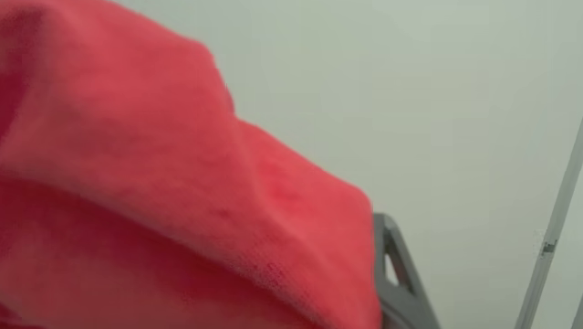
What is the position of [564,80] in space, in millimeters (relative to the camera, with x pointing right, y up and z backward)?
(578, 183, -883)

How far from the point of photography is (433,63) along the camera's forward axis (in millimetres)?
726

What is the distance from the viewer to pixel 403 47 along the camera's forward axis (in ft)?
2.274

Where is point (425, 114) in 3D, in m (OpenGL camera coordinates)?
(0.228, 0.086, -0.748)

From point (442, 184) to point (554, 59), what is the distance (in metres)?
0.361

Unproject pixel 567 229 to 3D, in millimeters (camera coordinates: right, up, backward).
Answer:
(660, -153, -967)

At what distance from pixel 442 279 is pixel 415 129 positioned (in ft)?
1.131

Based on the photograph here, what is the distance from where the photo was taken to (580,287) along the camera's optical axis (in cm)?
91.9

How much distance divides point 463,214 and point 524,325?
43.9cm

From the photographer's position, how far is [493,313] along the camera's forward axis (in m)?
0.998

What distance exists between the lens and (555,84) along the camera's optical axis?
2.864 ft

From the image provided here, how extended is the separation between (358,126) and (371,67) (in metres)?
0.092

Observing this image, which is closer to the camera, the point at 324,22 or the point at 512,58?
the point at 324,22

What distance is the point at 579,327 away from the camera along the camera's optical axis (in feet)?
2.981

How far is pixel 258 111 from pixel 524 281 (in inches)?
32.28

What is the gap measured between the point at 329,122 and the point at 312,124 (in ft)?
0.094

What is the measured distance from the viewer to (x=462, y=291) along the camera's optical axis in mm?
919

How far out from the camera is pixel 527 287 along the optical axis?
1.031 meters

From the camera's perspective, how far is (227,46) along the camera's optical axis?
1.937 ft
